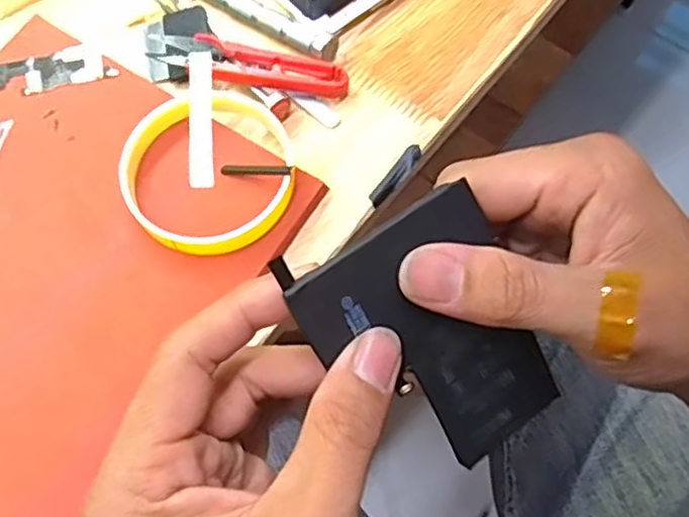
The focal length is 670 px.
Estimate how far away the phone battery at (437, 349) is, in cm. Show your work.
Edge pixels: (373, 230), (474, 465)
Real size across the view ≈ 8.2 cm
Size in pixels = √((474 - 373)² + (465 - 230)²) = 256 px
Distance = focal length × real size / size in pixels = 670 × 8.2 / 256 = 21.5 cm
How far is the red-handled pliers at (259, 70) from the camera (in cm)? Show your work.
Edge pixels: (151, 38), (349, 85)
Real size across the view ≈ 10.7 cm
Size in pixels = √((349 - 151)² + (85 - 38)²) = 204 px
Distance = focal length × real size / size in pixels = 670 × 10.7 / 204 = 35.1 cm
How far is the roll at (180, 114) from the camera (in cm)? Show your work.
Edge pixels: (117, 173), (295, 173)
Real size across the view ≈ 8.8 cm
Size in pixels = 295 - 117 = 178 px
Distance = focal length × real size / size in pixels = 670 × 8.8 / 178 = 33.1 cm
